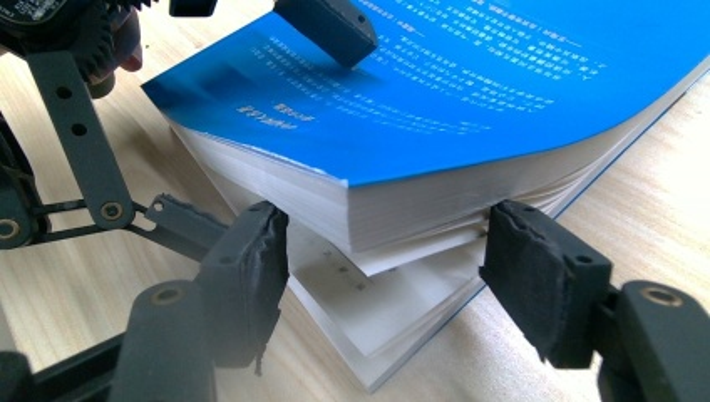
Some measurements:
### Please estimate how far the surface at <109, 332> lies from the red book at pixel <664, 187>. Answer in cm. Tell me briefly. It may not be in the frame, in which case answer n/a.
n/a

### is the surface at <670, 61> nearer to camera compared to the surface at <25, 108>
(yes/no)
yes

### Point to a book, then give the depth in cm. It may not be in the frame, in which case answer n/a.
<503, 76>, 14.4 cm

